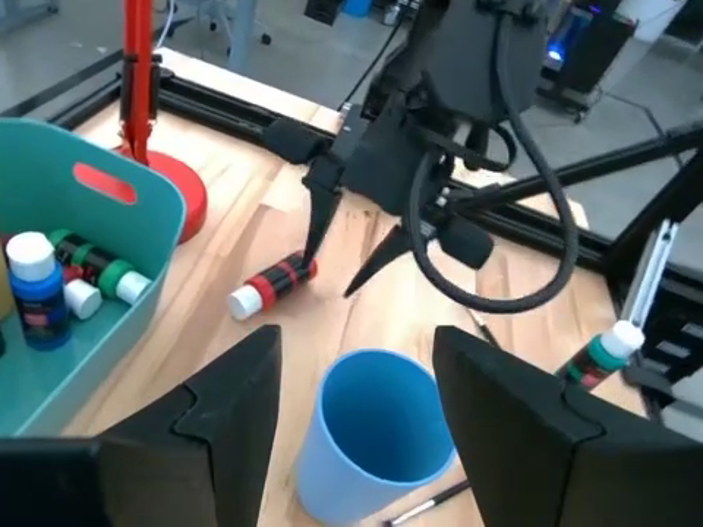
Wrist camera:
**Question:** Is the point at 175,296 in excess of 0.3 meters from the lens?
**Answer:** Yep

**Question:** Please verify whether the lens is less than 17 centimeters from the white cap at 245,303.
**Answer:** Nope

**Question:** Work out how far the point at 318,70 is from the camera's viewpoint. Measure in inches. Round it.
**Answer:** 117 inches

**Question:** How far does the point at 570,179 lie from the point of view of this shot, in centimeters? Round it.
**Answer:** 60 centimeters

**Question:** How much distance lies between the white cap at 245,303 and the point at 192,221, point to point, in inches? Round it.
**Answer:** 5 inches

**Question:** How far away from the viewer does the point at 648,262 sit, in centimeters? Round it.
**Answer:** 62 centimeters

